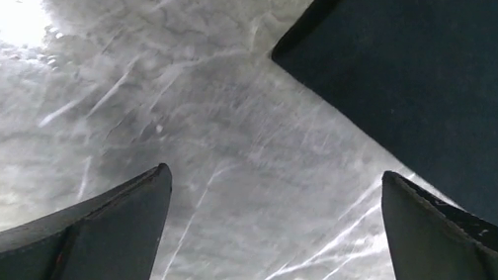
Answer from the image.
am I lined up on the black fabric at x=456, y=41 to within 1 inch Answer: Nope.
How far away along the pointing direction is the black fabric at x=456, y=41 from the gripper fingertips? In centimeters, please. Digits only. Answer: 6
